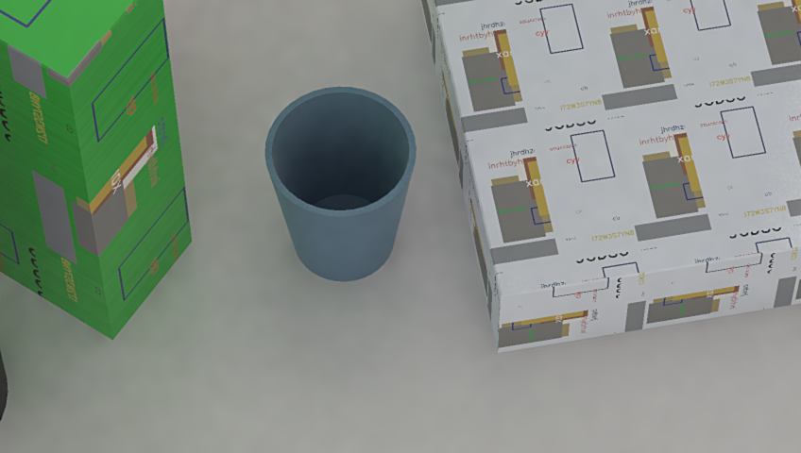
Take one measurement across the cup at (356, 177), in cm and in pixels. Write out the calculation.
True span: about 6.2 cm
Endpoints: (279, 204), (415, 158)
Span in pixels = sqrt((415 - 279)^2 + (204 - 158)^2) = 144 px
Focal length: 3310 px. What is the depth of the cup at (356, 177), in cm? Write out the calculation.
Depth = focal length * true span / span in pixels = 3310 * 6.2 / 144 = 142.5 cm
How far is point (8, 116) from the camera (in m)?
1.342
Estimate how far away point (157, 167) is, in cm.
141.0
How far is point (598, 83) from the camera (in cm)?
147.2
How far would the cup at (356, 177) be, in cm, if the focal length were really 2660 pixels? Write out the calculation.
Depth = focal length * true span / span in pixels = 2660 * 6.2 / 144 = 114.5 cm
